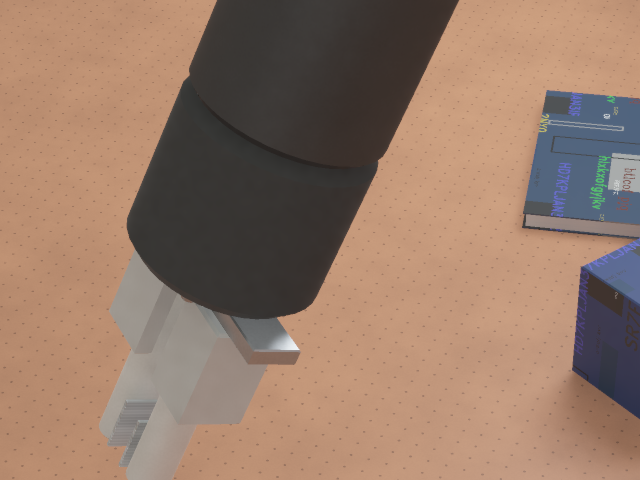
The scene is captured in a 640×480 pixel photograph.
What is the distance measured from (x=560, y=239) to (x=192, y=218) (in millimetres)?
624

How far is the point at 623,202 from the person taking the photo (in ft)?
3.861

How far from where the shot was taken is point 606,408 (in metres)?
1.032

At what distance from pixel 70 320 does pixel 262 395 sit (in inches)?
5.28

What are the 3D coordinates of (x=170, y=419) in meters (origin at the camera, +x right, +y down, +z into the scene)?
(-0.049, 0.059, 0.620)

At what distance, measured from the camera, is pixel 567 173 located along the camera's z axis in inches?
47.44

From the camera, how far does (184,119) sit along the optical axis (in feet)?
1.868

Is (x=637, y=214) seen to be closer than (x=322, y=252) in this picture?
No

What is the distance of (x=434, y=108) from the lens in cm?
129.6

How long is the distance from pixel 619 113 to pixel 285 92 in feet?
2.466

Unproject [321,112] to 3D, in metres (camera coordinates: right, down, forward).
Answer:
(0.000, -0.037, 0.547)

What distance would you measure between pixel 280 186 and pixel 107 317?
1.837 feet

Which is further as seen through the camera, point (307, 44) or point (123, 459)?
point (123, 459)

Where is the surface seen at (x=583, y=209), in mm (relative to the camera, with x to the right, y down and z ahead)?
(164, -19, 1171)

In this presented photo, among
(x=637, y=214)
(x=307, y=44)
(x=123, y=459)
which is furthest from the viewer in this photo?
(x=637, y=214)

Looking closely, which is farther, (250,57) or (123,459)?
(123,459)

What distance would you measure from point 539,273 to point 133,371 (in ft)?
1.760

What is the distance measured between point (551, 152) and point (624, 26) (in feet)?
0.675

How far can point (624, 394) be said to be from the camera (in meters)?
1.026

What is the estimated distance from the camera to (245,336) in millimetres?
581

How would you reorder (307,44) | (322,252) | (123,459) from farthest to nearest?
(123,459) > (322,252) > (307,44)

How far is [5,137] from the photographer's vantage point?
1.270 m

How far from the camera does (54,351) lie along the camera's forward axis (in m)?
1.078
